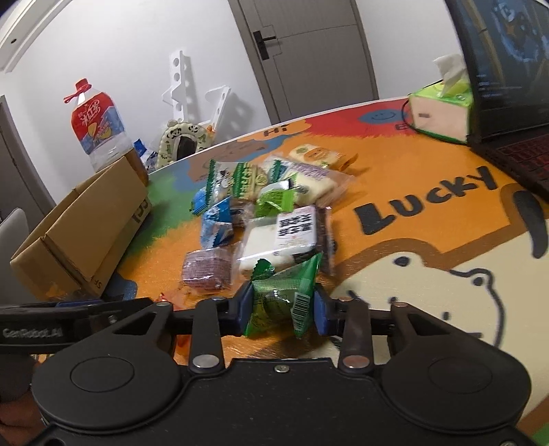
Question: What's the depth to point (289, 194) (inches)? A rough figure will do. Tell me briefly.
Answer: Relative to the camera, point (289, 194) sits at a depth of 8 inches.

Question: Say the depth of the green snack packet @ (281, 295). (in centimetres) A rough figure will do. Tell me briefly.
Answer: The green snack packet @ (281, 295) lies at roughly 12 centimetres from the camera.

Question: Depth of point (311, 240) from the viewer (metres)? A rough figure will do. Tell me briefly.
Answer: The distance between the lens and point (311, 240) is 0.17 metres.

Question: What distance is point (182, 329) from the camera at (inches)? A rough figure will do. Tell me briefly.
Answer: Seen from the camera, point (182, 329) lies at a depth of 3 inches.

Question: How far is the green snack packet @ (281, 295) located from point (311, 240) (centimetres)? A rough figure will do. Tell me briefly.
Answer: Between the green snack packet @ (281, 295) and point (311, 240), the distance is 6 centimetres.

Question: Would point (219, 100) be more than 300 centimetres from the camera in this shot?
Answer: No.

